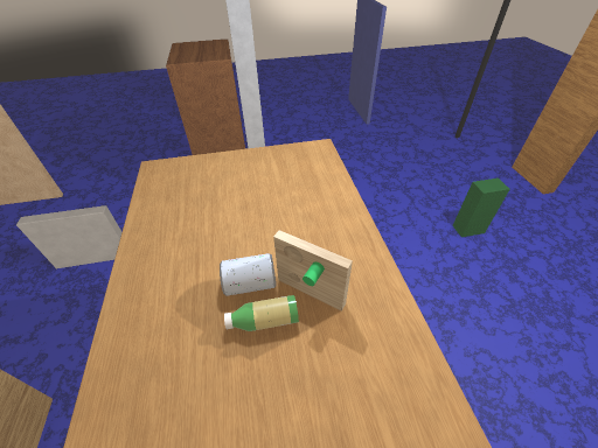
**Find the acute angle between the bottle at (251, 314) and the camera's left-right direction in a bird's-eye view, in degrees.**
11

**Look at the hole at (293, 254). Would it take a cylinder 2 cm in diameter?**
Yep.

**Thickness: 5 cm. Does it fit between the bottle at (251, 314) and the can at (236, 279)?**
Nope.

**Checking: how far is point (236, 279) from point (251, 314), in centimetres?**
8

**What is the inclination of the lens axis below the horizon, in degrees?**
45

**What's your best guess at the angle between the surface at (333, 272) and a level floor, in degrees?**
90

